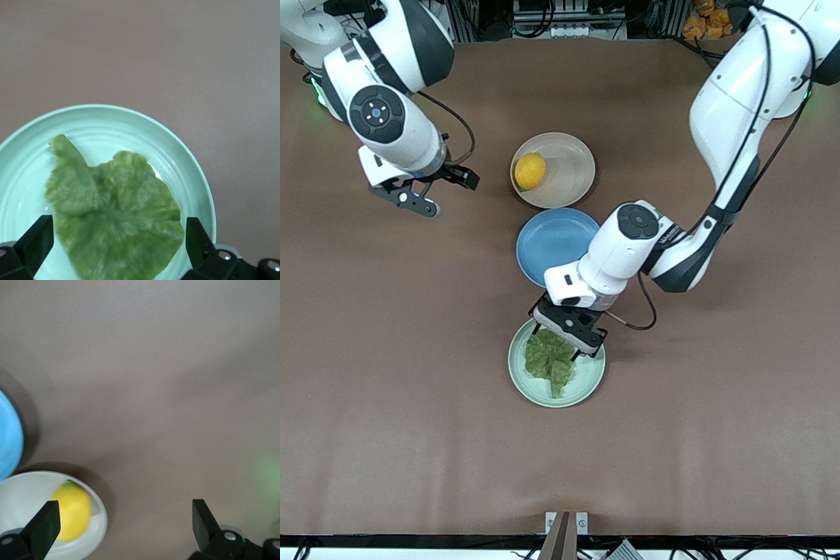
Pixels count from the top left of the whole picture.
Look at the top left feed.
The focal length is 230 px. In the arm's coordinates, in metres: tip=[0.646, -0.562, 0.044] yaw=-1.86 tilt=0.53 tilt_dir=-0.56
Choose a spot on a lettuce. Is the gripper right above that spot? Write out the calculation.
Lettuce: at (112, 210)
Going straight down, the gripper lands at: (116, 230)
Offset right in the image: about -0.003 m
Offset up in the image: about 0.017 m
Image right, in the arm's axes = (cos(yaw), sin(yaw)) = (cos(-1.86), sin(-1.86)) = (-0.285, -0.958)
Image up, in the arm's axes = (-sin(yaw), cos(yaw)) = (0.958, -0.285)
Move = offset right * image right + offset up * image up = -0.003 * (-0.285, -0.958) + 0.017 * (0.958, -0.285) = (0.017, -0.002) m
New position = tip + move = (0.646, -0.562) + (0.017, -0.002) = (0.663, -0.564) m
Length of the move = sqrt(0.017^2 + (-0.002)^2) = 0.017 m
Lined up (within 0.02 m)? 0.017 < 0.02, so yes
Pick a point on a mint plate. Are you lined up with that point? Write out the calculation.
Mint plate: at (179, 157)
Going straight down, the gripper lands at: (116, 230)
Offset right in the image: about 0.066 m
Offset up in the image: about 0.072 m
Image right, in the arm's axes = (cos(yaw), sin(yaw)) = (cos(-1.86), sin(-1.86)) = (-0.285, -0.958)
Image up, in the arm's axes = (-sin(yaw), cos(yaw)) = (0.958, -0.285)
Move = offset right * image right + offset up * image up = 0.066 * (-0.285, -0.958) + 0.072 * (0.958, -0.285) = (0.050, -0.084) m
New position = tip + move = (0.646, -0.562) + (0.050, -0.084) = (0.696, -0.646) m
Length of the move = sqrt(0.050^2 + (-0.084)^2) = 0.098 m
Lined up (within 0.02 m)? 0.098 >= 0.02, so no
